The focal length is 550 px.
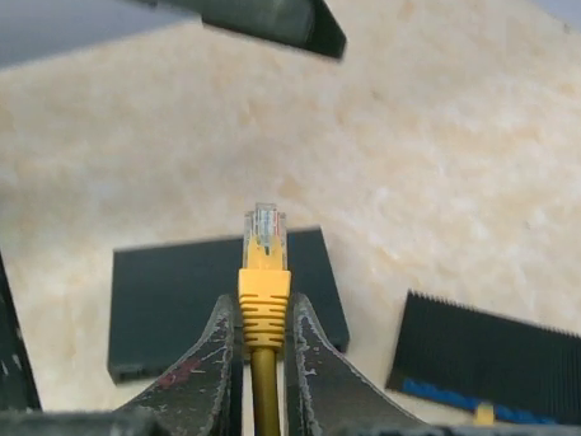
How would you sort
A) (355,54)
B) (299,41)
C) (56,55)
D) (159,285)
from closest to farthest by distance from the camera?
(299,41), (159,285), (355,54), (56,55)

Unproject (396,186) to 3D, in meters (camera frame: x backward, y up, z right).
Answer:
(-0.496, 0.028, 0.095)

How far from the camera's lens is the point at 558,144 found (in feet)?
1.77

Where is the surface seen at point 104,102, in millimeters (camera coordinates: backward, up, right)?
(-575, 121, -194)

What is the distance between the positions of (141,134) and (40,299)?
0.20 meters

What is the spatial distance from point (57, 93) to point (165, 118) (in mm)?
129

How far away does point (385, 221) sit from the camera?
46.7 cm

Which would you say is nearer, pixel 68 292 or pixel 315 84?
pixel 68 292

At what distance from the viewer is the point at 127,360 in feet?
1.14

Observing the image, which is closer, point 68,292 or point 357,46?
point 68,292

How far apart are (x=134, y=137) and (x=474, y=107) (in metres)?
0.35

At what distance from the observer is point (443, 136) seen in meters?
0.55

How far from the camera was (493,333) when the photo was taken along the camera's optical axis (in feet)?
1.19

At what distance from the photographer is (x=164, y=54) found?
640mm

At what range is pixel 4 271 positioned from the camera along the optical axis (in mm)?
428

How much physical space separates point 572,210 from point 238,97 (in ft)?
1.12

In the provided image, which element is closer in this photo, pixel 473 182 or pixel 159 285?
pixel 159 285

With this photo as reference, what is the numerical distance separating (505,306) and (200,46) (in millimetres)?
451

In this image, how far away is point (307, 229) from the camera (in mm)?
425

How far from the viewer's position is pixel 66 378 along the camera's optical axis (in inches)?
14.35

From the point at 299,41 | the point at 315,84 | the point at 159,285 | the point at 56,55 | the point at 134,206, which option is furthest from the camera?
the point at 56,55

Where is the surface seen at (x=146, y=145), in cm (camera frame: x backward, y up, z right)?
(-52.9, 6.9, -13.8)

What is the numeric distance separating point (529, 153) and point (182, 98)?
35.3 cm
